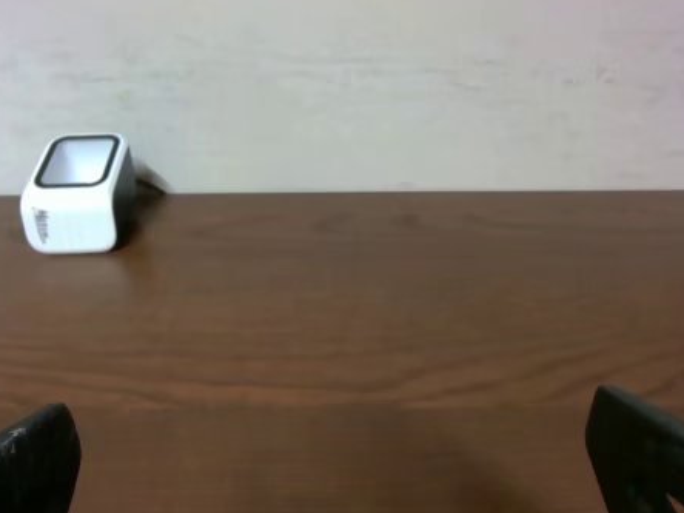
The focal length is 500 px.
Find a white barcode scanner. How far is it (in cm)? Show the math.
Pixel: (77, 197)
Endpoints: (22, 194), (134, 194)
Span in the image = 134 − 22 = 112 px
Real span ≈ 10.3 cm
Depth = focal length × real span / span in the image = 500 × 10.3 / 112 = 46.0 cm
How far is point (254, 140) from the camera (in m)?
0.56
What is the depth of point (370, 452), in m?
0.28
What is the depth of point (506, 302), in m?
0.41
